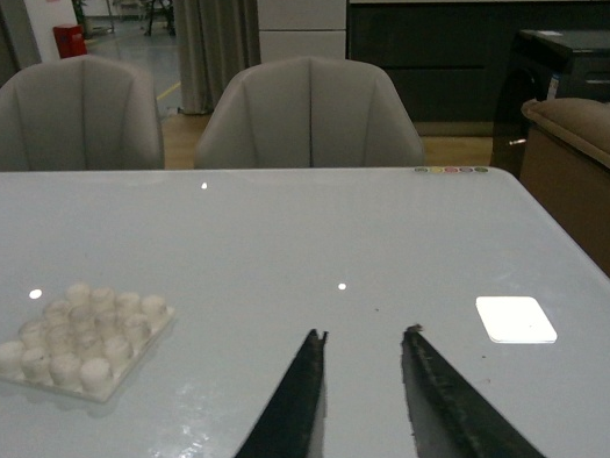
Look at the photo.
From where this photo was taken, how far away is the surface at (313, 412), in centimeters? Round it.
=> Roughly 7 centimeters from the viewpoint.
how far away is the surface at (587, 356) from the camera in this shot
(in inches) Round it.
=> It's roughly 18 inches from the lens.
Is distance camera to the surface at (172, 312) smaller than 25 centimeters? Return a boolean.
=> False
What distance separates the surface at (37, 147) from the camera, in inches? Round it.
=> It's about 41 inches away.
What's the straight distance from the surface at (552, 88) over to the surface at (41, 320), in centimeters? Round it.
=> Around 165 centimeters.
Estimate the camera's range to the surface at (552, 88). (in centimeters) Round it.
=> That's 155 centimeters.
